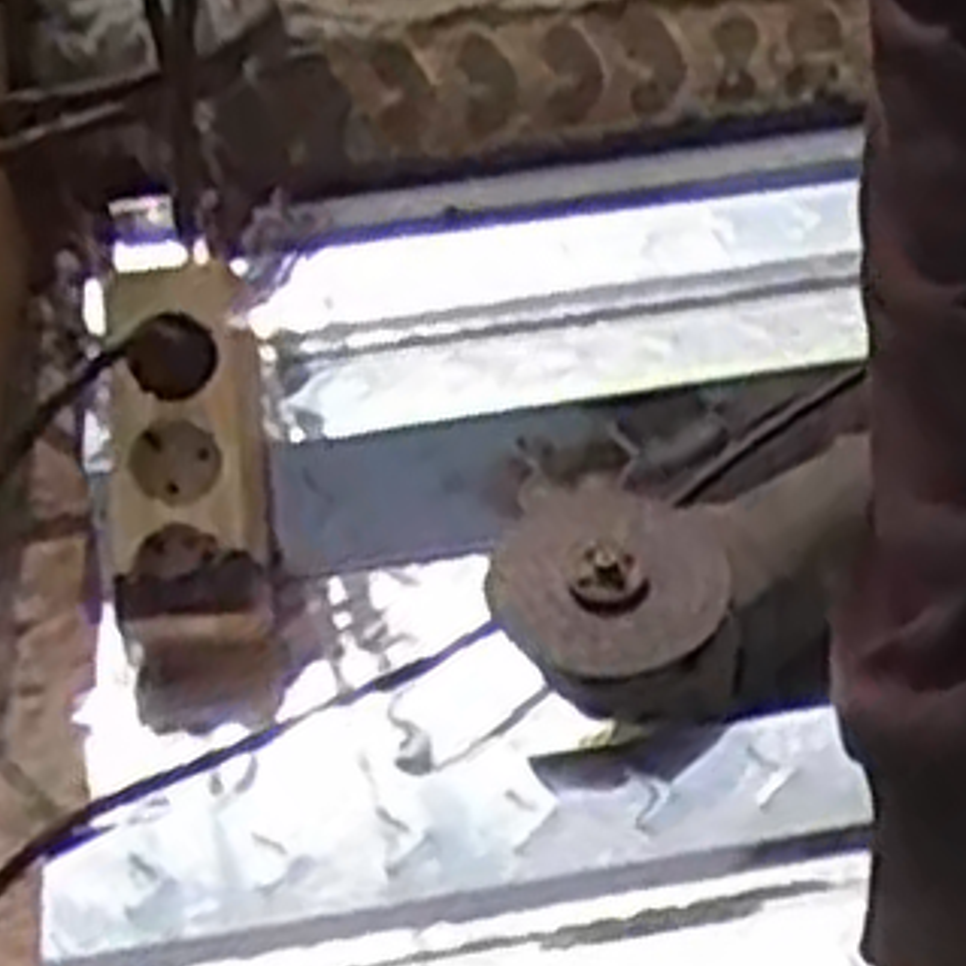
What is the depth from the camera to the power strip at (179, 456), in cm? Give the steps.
Edges: (169, 243), (196, 729)
Real size parallel to the image plane ≈ 19.9 cm
Size in the image = sqrt((196 - 169)^2 + (729 - 243)^2) = 487 px
Focal length ≈ 1900 px
Depth = focal length * real size / size in the image = 1900 * 19.9 / 487 = 77.6 cm
